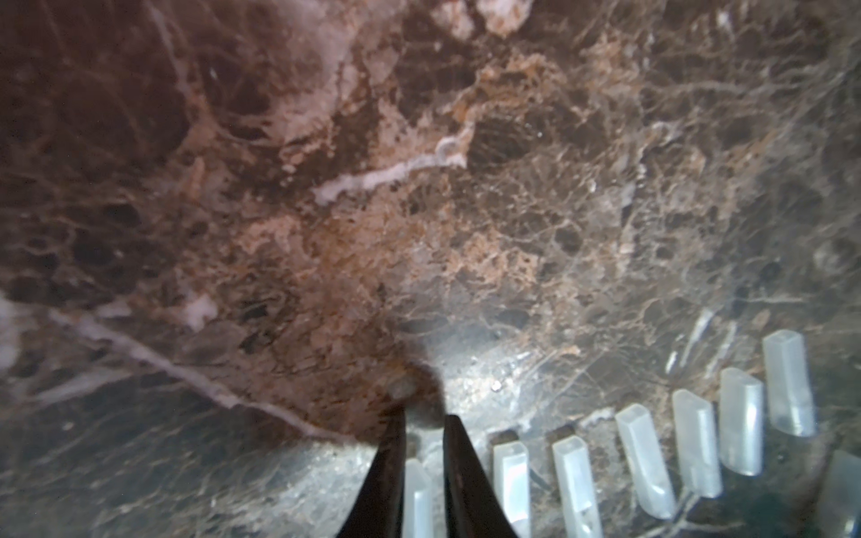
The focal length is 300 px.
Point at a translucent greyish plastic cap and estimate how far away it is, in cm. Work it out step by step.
Location: (653, 486)
Edges: (629, 467), (662, 458)
Span in the image = √((662 - 629)² + (467 - 458)²) = 34 px
Real span ≈ 1.3 cm
Depth = focal length · real span / span in the image = 300 · 1.3 / 34 = 11.5 cm
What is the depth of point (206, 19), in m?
0.067
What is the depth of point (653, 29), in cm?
9.0
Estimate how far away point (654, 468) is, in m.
0.115
